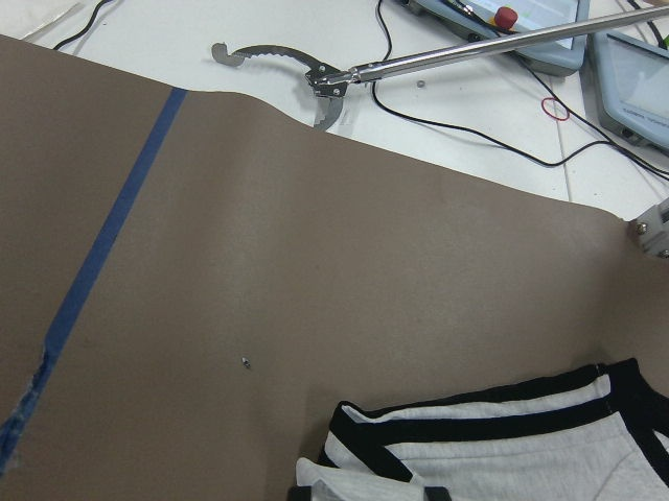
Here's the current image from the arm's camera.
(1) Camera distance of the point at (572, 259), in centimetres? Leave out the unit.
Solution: 35.6
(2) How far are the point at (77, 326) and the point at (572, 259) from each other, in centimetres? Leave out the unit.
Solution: 32.4
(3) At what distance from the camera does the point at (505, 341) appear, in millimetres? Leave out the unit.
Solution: 305
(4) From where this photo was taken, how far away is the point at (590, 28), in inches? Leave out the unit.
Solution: 25.1
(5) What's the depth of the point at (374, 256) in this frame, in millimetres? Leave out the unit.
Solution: 312
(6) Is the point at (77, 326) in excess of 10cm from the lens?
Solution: Yep
